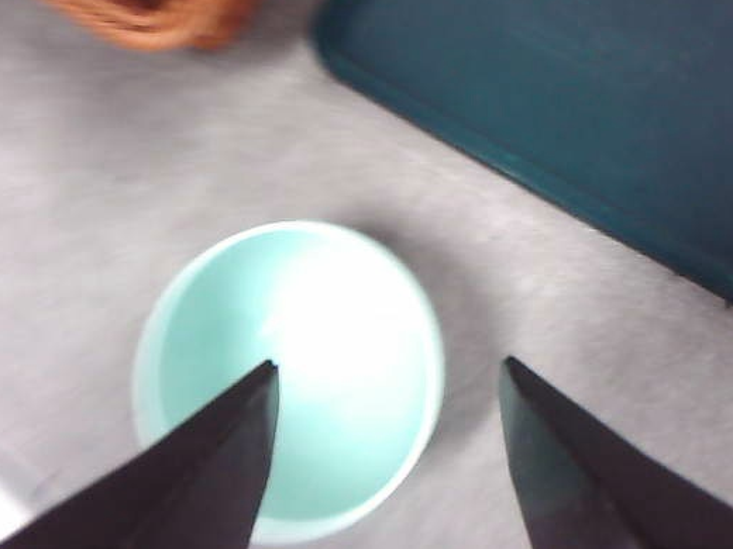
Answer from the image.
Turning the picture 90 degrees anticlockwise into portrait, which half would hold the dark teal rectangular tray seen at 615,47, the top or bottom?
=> top
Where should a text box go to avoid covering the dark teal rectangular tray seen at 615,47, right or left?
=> left
